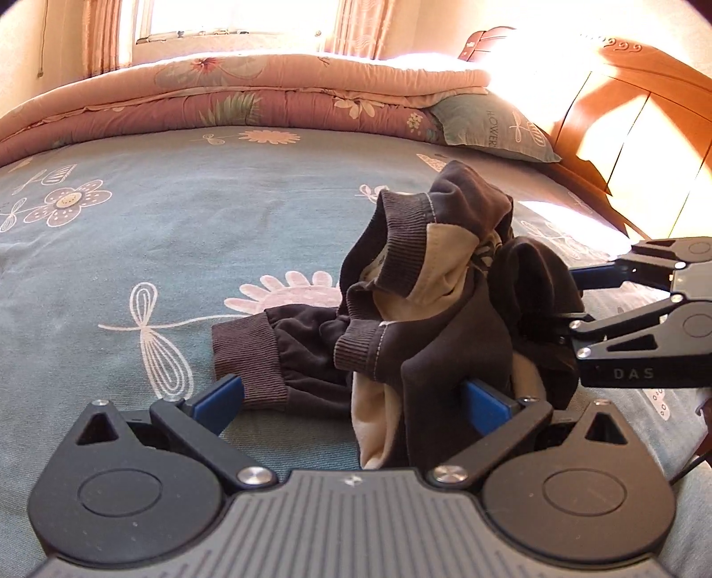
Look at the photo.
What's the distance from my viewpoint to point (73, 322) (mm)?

214 mm or so.

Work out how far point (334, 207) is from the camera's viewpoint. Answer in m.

I'd say 0.446 m.

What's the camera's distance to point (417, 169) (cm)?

63.9 cm.

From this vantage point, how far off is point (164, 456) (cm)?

About 6.0 cm from the camera.

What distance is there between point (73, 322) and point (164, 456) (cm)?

Around 25.5 cm.

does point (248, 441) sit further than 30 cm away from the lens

No.

